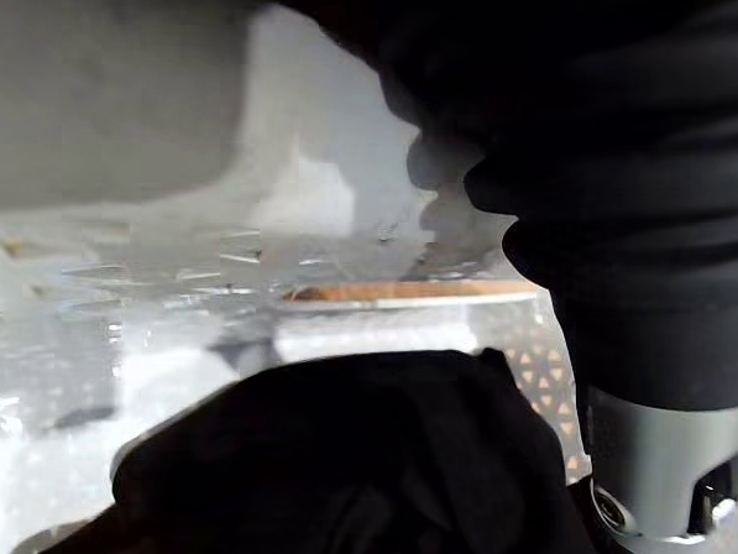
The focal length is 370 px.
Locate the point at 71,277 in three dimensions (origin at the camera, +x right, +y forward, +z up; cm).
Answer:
(-6.7, 8.9, 0.0)

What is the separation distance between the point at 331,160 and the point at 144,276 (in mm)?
59

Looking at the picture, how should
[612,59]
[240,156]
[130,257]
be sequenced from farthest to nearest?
[130,257]
[240,156]
[612,59]

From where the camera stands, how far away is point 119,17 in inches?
1.78

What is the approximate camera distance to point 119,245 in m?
0.08

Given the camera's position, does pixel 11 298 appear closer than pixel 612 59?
No

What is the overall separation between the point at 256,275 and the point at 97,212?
43 mm

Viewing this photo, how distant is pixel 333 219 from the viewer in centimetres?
9.0

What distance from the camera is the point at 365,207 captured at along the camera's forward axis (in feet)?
0.29

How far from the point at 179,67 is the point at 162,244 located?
43 mm

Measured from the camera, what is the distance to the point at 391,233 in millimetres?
101

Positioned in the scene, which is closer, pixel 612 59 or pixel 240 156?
pixel 612 59

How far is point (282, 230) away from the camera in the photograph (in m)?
0.09

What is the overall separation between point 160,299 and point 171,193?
2.19 inches

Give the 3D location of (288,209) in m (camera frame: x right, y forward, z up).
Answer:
(-0.017, 0.082, 0.014)

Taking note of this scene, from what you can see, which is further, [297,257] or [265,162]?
[297,257]

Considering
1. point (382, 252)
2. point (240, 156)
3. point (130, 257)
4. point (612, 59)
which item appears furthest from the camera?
point (382, 252)

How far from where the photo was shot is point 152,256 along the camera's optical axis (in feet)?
0.29

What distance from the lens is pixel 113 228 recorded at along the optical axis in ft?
0.25

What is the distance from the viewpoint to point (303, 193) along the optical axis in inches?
3.06

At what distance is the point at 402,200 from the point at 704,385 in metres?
0.07

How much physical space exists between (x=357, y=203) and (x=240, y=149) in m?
0.03

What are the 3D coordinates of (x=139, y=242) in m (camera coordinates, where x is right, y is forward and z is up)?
(-0.047, 0.081, 0.007)
